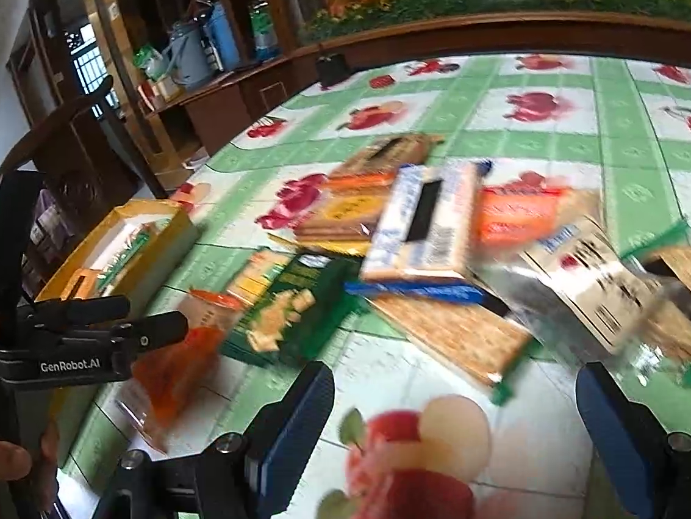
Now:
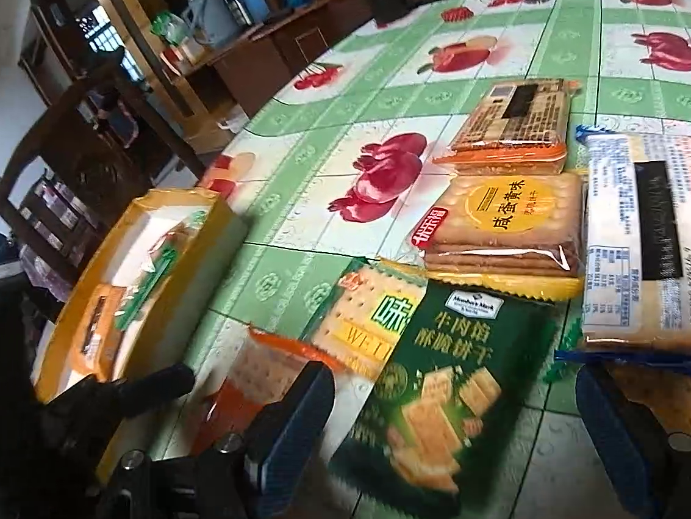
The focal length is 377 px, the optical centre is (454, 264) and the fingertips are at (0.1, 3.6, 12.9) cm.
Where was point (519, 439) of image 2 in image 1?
[334, 347]
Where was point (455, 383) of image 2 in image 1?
[291, 297]
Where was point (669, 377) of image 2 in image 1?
[422, 301]
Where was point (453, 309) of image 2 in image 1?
[302, 263]
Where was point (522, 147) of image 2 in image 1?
[368, 176]
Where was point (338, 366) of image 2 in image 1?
[238, 303]
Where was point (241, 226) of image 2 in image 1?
[195, 233]
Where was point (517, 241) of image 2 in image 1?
[345, 225]
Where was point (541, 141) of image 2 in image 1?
[379, 172]
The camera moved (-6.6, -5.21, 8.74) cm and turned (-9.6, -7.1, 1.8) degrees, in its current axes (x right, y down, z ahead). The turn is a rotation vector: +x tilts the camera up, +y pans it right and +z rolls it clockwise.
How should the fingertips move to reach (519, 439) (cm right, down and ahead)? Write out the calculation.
Same point in image 1: (334, 347)
Lens distortion: noticeable, but triangulation still works here
With the camera's turn undone = (334, 347) rotated by (9.6, 7.1, -1.8) degrees = (387, 284)
Parallax in y = 284 - 439 = -155 px
Pixels from centre = 284 - 264 = 20 px
Depth = (focal length * move down - pixels from centre * move ahead) / parallax = (377 * (-5.21) - 20 * 8.74) / (-155) = (-1964.17 - 174.8) / (-155) = -2138.97 / (-155) = 13.8 cm
Right of the camera ~ 2.6 cm
Down from the camera ~ 7.0 cm
Offset = (right, down, depth) - fingertips = (2.6, 7.0, 13.8) - (0.1, 3.6, 12.9) = (2.5, 3.4, 0.9) cm
Between the fingers? no
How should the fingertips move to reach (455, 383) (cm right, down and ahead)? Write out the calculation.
Same point in image 1: (291, 297)
Lens distortion: small
With the camera's turn undone = (291, 297) rotated by (9.6, 7.1, -1.8) degrees = (344, 238)
Parallax in y = 238 - 383 = -145 px
Pixels from centre = 238 - 264 = -26 px
Depth = (focal length * move down - pixels from centre * move ahead) / parallax = (377 * (-5.21) - (-26) * 8.74) / (-145) = (-1964.17 - (-227.24)) / (-145) = -1736.93 / (-145) = 12.0 cm
Right of the camera = (x - centre x) * depth / focal length = (455 - 454) * 12.0 / 377 = 0.0 cm
Down from the camera = (y - centre y) * depth / focal length = (383 - 264) * 12.0 / 377 = 3.8 cm
Offset = (right, down, depth) - fingertips = (0.0, 3.8, 12.0) - (0.1, 3.6, 12.9) = (-0.1, 0.2, -0.9) cm
Between the fingers? yes
